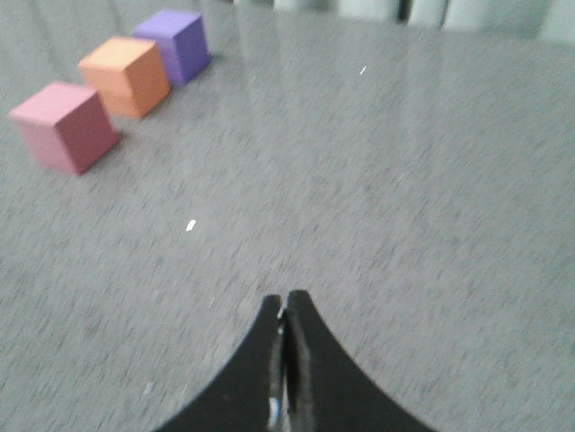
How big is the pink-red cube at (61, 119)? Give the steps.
True size ≈ 8.4 cm
Opposite edges: (42, 90), (91, 164)
Size in the image = sqrt((91 - 42)^2 + (164 - 90)^2) = 89 px
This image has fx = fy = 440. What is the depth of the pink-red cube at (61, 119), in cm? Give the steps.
Depth = focal length * true size / size in the image = 440 * 8.4 / 89 = 41.5 cm
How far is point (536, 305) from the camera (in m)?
0.295
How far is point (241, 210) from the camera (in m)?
0.382
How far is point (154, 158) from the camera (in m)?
0.444
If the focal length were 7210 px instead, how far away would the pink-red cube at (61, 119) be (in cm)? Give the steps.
Depth = focal length * true size / size in the image = 7210 * 8.4 / 89 = 680.5 cm
